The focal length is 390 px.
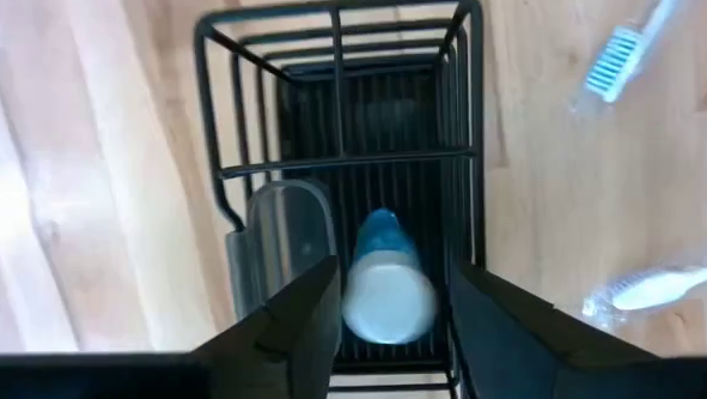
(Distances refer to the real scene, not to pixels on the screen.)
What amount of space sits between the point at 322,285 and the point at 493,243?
0.443 ft

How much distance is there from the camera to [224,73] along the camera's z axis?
0.203 meters

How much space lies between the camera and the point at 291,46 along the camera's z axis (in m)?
0.196

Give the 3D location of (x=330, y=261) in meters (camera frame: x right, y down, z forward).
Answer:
(-0.006, 0.016, 0.103)

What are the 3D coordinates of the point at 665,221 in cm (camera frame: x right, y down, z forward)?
(15.3, 1.1, 18.4)

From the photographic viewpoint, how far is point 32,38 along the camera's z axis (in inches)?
8.54

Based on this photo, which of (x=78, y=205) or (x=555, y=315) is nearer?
(x=555, y=315)

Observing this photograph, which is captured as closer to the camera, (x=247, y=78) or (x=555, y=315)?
(x=555, y=315)

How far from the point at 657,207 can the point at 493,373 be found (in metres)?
0.162

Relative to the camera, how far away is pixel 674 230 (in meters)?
0.184

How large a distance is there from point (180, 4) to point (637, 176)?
246 millimetres

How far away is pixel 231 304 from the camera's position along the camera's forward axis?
21.3cm

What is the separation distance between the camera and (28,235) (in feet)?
0.741

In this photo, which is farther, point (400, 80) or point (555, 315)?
point (400, 80)

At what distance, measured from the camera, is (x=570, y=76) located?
18.2cm

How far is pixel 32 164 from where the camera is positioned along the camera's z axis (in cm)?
22.2

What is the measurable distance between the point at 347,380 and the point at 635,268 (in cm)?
15.8

